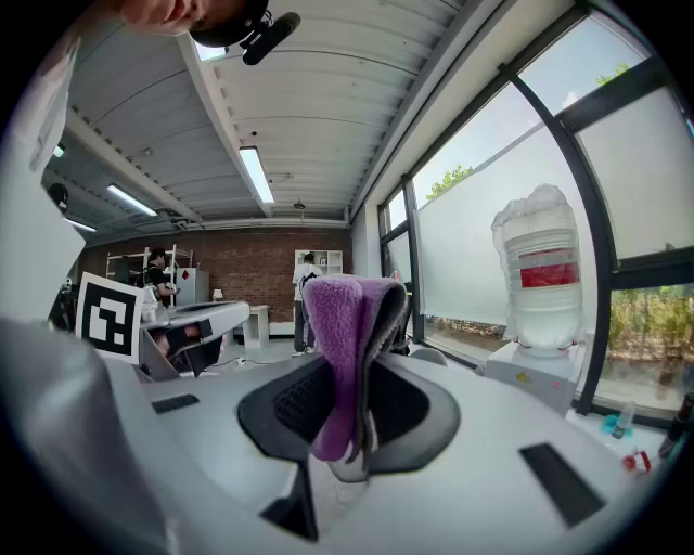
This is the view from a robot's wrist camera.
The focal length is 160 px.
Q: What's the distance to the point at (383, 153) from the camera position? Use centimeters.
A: 173.3 cm
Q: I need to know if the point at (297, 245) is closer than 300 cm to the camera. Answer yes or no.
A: No
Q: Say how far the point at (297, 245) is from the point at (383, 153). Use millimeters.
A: 2609 mm
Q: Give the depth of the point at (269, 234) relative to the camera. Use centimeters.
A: 346.5 cm
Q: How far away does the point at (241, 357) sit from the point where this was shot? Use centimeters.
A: 217.3 cm
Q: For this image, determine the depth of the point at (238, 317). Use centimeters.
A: 17.9 cm
